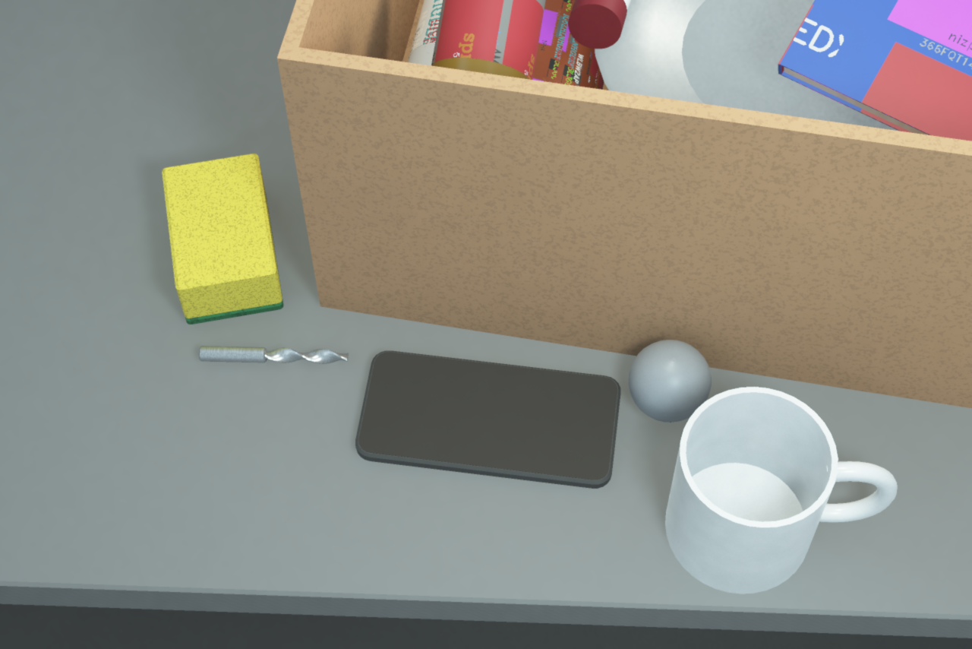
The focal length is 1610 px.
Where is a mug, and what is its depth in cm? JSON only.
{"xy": [762, 481], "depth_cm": 88.8}
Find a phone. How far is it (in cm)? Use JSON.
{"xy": [490, 419], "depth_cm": 90.5}
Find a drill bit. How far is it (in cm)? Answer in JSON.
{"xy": [265, 355], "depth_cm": 92.8}
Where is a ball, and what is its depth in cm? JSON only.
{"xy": [669, 381], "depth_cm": 87.7}
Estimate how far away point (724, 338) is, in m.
0.903
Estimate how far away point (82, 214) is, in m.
0.992
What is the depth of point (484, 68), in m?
0.834
